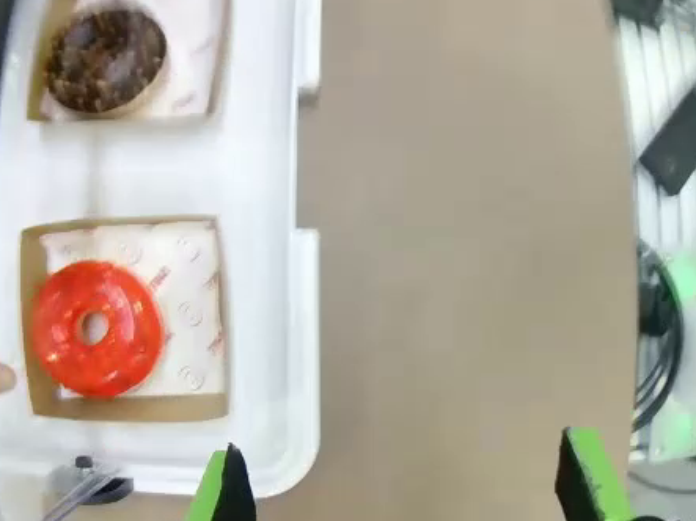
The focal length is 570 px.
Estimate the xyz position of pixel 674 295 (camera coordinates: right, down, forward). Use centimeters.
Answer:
(33.8, 3.4, 52.2)

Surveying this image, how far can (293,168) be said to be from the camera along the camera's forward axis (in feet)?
1.21

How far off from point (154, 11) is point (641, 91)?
515 mm

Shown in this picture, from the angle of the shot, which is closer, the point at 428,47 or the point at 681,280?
the point at 428,47

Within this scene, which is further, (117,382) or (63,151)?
(63,151)

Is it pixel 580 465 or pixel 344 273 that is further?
pixel 344 273

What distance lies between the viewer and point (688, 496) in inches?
22.58

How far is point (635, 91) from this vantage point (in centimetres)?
57.3

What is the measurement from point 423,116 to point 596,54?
0.533 feet

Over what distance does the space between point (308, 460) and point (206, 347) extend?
0.10 m

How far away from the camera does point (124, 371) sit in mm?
337

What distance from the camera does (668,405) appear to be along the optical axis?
0.52m

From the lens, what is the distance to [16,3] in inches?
7.83

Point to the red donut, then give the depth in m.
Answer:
(95, 328), 0.352 m

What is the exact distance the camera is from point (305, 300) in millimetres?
359

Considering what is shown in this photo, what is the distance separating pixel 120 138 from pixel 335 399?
0.24m

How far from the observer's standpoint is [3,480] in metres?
0.36

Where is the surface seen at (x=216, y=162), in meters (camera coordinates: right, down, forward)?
(-0.091, -0.068, 0.381)
